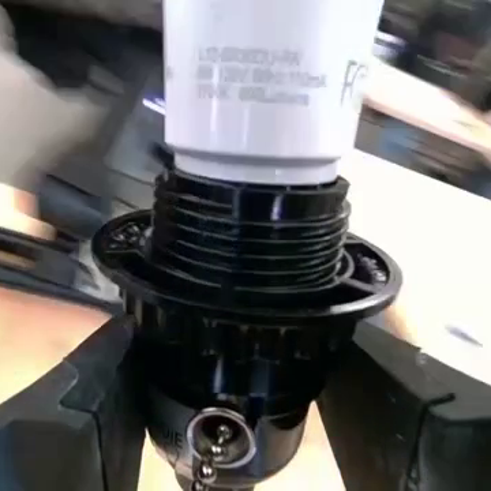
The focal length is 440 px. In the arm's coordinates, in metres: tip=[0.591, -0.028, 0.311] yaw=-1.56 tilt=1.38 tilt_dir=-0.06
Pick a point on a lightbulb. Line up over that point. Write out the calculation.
Lightbulb: pixel (269, 82)
Going straight down, the gripper lands: below the image
Offset right in the image: about -0.018 m
Offset up in the image: about -0.013 m (measured parallel to the ground, though from here the point appears above the landing spot)
Image right, in the arm's axes = (cos(yaw), sin(yaw)) = (cos(-1.56), sin(-1.56)) = (0.011, -1.000)
Image up, in the arm's axes = (-sin(yaw), cos(yaw)) = (1.000, 0.011)
Move = offset right * image right + offset up * image up = -0.018 * (0.011, -1.000) + (-0.013) * (1.000, 0.011) = (-0.013, 0.018) m
New position = tip + move = (0.591, -0.028) + (-0.013, 0.018) = (0.578, -0.010) m
Distance to move = sqrt((-0.013)^2 + 0.018^2) = 0.022 m
Lined up to begin with (within 0.02 m)? 0.022 >= 0.02, so no
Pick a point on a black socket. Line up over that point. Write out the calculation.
Black socket: pixel (242, 292)
Going straight down, the gripper lands: below the image
Offset right in the image: about -0.011 m
Offset up in the image: about -0.025 m (measured parallel to the ground, though from here the point appears above the landing spot)
Image right, in the arm's axes = (cos(yaw), sin(yaw)) = (cos(-1.56), sin(-1.56)) = (0.011, -1.000)
Image up, in the arm's axes = (-sin(yaw), cos(yaw)) = (1.000, 0.011)
Move = offset right * image right + offset up * image up = -0.011 * (0.011, -1.000) + (-0.025) * (1.000, 0.011) = (-0.025, 0.011) m
New position = tip + move = (0.591, -0.028) + (-0.025, 0.011) = (0.566, -0.017) m
Distance to move = sqrt((-0.025)^2 + 0.011^2) = 0.027 m
Lined up to begin with (within 0.02 m)? 0.027 >= 0.02, so no
